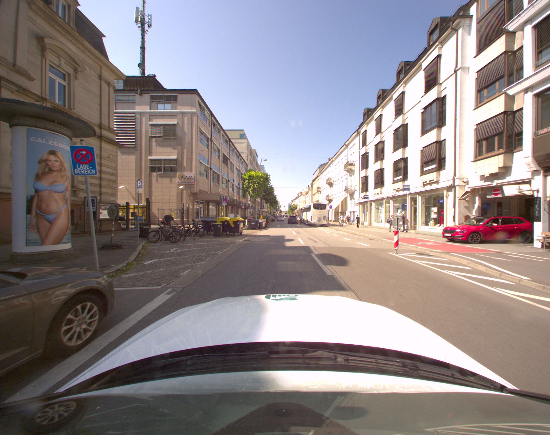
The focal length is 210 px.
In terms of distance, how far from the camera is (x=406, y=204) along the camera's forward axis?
20.2 metres

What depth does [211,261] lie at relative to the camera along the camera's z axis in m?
7.07

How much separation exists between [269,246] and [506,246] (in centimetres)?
1182

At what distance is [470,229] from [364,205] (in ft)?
70.2

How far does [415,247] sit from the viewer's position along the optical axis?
10.6 metres

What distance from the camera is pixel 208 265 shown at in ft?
21.3

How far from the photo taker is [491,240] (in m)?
12.2

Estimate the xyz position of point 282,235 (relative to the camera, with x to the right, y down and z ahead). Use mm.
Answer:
(276, 1486, 16551)

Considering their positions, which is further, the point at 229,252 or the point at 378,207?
the point at 378,207

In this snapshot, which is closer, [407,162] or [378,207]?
[407,162]

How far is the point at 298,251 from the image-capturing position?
8512mm

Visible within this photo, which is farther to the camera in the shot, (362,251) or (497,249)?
(497,249)

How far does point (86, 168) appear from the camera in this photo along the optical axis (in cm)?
455

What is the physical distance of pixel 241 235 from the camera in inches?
658

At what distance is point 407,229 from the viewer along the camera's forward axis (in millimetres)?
19283

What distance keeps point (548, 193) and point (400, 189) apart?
446 inches

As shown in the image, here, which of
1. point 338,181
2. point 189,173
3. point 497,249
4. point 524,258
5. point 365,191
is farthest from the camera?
point 338,181

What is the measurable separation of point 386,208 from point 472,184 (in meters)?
10.4

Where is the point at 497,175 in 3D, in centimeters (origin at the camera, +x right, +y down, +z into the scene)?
(1283, -235, 1208)

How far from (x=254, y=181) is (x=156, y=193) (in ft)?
41.1

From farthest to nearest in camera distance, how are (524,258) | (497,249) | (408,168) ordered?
1. (408,168)
2. (497,249)
3. (524,258)

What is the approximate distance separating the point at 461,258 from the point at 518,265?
4.54ft

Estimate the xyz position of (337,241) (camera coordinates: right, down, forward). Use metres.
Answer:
(3.43, 1.46, 12.15)
